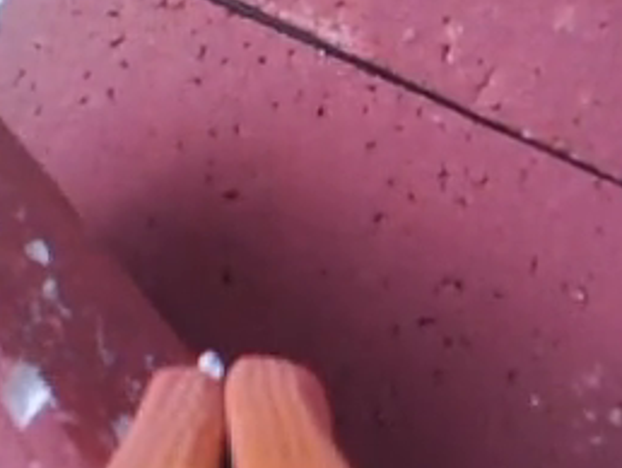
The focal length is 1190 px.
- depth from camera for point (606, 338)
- 20.0 cm
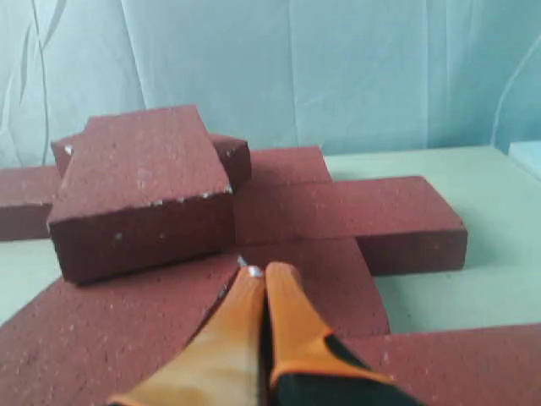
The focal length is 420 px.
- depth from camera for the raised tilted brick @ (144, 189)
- 29.7 cm
